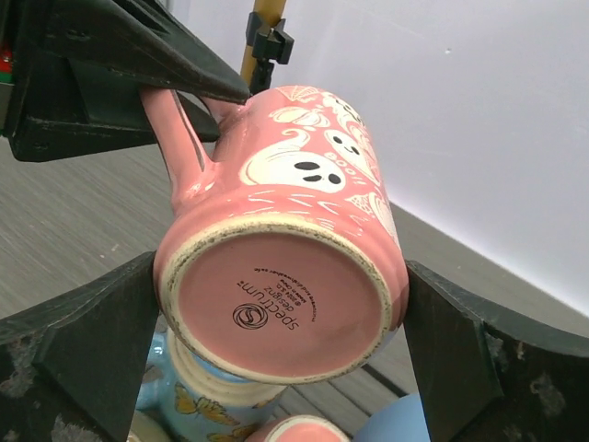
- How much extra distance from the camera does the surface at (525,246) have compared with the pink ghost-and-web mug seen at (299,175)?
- Around 49.0 centimetres
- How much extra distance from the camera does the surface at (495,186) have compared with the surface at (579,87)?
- Around 9.9 centimetres
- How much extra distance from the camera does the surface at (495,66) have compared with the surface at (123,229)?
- Around 7.1 centimetres
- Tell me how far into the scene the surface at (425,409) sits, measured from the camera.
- Around 11.9 centimetres
